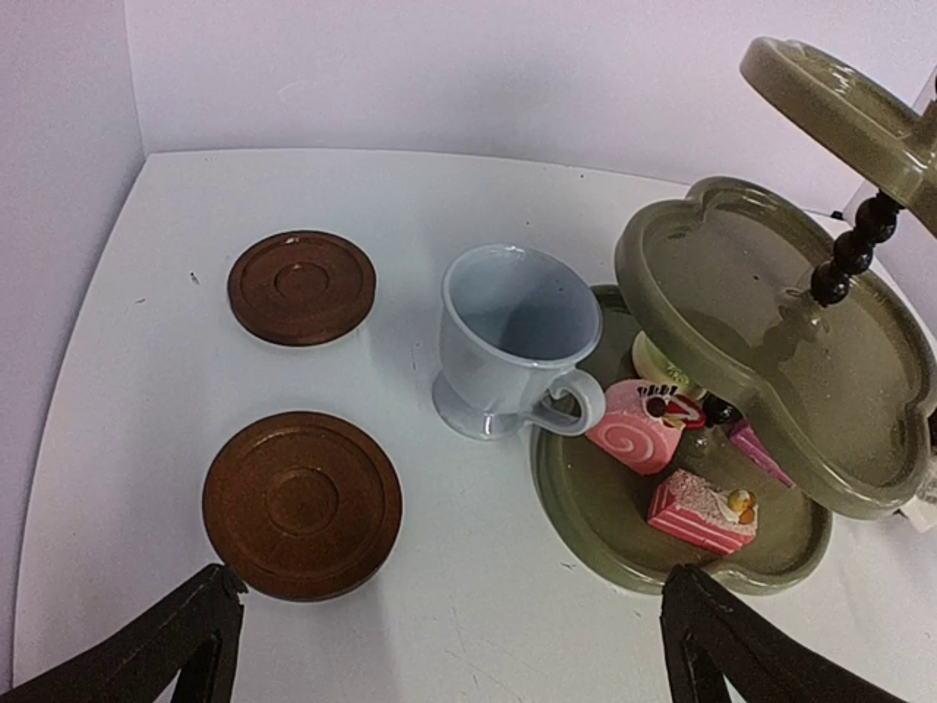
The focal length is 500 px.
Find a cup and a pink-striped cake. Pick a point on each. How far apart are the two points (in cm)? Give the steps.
Cup: pixel (521, 318), depth ~ 30.5 cm
Pink-striped cake: pixel (691, 511), depth ~ 26.1 cm
Difference across the image ~ 15.3 cm
Depth difference = 30.5 - 26.1 = 4.4 cm
Total distance = sqrt(difference across the image**2 + depth difference**2) = sqrt(15.3**2 + 4.4**2) = 15.9 cm
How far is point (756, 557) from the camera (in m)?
0.27
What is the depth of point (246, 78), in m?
0.42
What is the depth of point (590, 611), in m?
0.25
